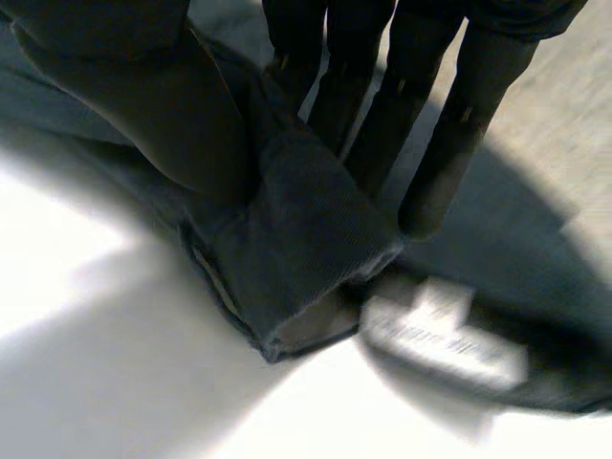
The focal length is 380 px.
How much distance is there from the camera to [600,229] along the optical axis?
50.5 centimetres

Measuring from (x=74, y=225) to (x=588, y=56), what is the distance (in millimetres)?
602

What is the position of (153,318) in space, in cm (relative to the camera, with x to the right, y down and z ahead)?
(-10.0, 6.2, 25.3)

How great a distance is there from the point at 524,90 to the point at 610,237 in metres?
0.230

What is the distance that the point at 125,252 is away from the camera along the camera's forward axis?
0.881ft

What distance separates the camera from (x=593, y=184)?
1.633ft

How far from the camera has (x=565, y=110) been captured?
496 mm

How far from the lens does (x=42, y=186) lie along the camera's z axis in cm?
26.6

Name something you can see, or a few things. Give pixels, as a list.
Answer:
- white label (439, 330)

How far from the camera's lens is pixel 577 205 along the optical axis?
512 millimetres

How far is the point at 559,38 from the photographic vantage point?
0.483 m

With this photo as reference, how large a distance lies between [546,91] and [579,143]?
0.083 metres

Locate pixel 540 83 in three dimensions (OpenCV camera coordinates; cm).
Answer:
(32.2, -19.3, 50.4)

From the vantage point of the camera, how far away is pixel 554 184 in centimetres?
52.1
